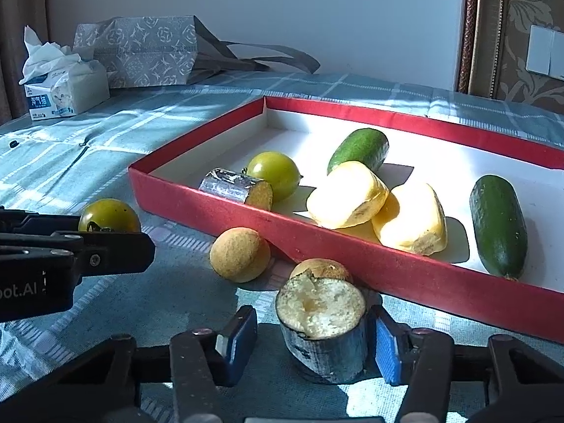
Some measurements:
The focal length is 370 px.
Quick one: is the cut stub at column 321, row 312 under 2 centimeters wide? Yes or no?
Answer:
no
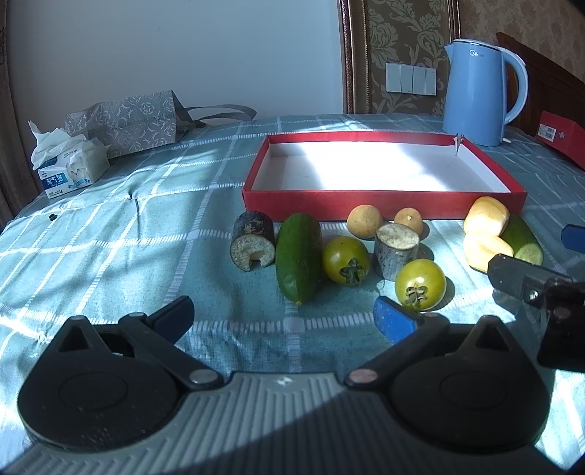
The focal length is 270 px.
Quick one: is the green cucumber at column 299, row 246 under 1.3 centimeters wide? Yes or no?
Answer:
no
